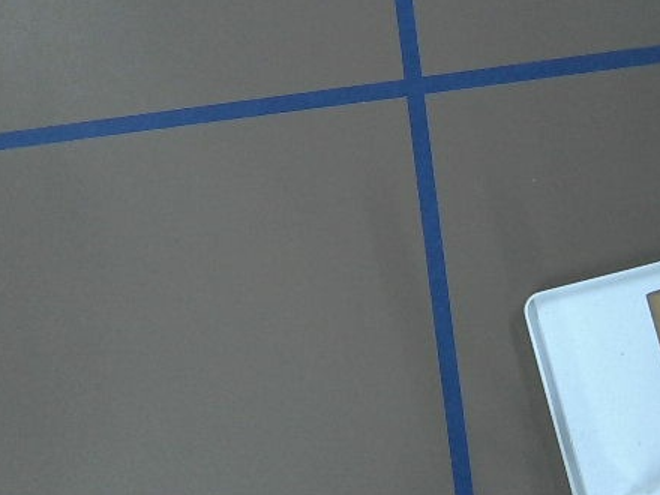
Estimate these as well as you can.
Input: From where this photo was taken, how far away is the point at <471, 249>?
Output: Approximately 376 mm
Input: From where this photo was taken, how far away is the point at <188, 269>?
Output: Approximately 395 mm
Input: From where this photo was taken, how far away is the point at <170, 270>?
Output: Approximately 397 mm
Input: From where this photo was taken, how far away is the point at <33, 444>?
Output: Approximately 404 mm
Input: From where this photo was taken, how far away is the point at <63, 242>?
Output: Approximately 405 mm
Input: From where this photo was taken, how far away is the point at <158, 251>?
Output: Approximately 398 mm
